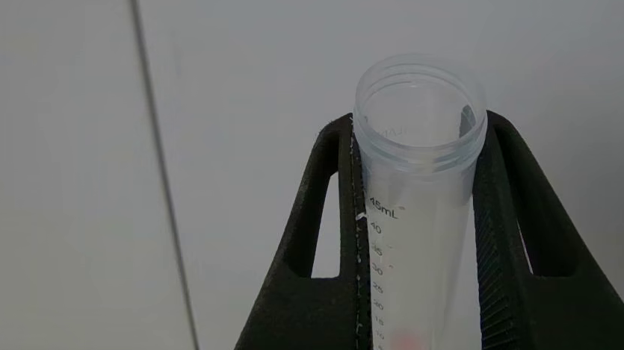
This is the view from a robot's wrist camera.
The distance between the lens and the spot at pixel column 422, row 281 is 7.0 inches.
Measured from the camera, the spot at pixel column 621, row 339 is 3.5 inches away.
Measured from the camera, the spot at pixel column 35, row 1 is 10.4 inches away.
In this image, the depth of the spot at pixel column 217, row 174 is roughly 12.9 inches.
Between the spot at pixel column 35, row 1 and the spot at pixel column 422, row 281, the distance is 9.4 inches.
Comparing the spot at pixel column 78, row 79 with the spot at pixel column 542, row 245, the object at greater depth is the spot at pixel column 78, row 79.
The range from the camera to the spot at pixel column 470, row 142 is 5.5 inches.
